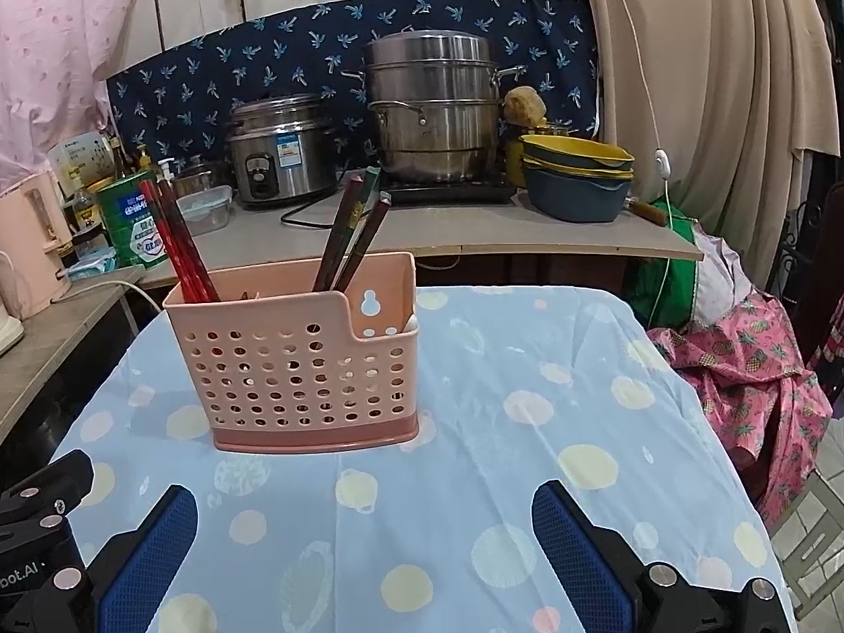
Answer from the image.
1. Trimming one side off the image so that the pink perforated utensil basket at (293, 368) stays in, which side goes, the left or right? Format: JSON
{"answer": "right"}
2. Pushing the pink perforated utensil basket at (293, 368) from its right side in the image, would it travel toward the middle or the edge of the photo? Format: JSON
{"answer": "the edge"}
